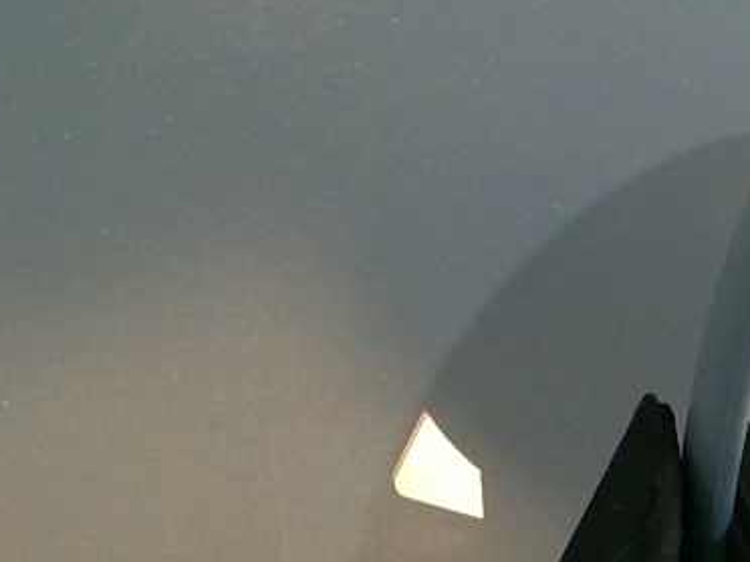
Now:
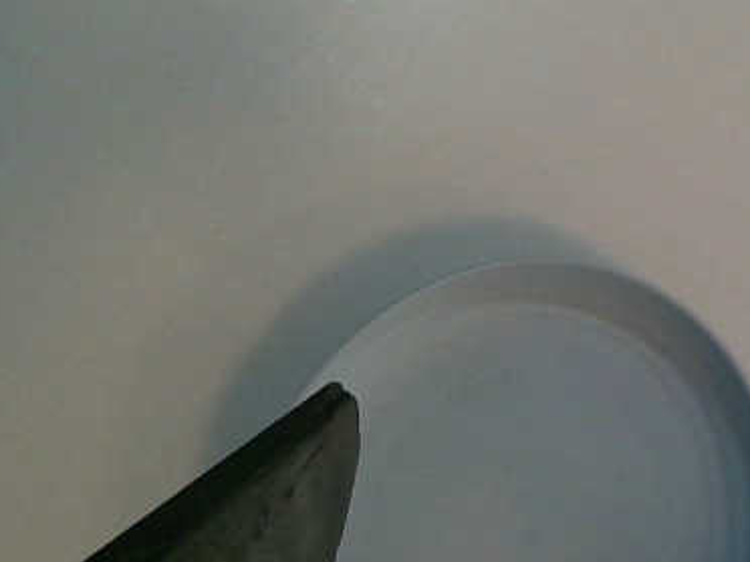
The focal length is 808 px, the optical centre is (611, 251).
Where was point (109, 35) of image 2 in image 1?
out of view
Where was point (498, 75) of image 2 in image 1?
out of view
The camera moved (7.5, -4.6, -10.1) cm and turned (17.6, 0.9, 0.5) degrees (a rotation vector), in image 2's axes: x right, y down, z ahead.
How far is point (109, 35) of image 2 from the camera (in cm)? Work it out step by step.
Same point in image 1: out of view, so can't triangulate
Estimated depth ≈ 26.5 cm
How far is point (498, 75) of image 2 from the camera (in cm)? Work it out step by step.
Same point in image 1: out of view, so can't triangulate
Estimated depth ≈ 32.5 cm
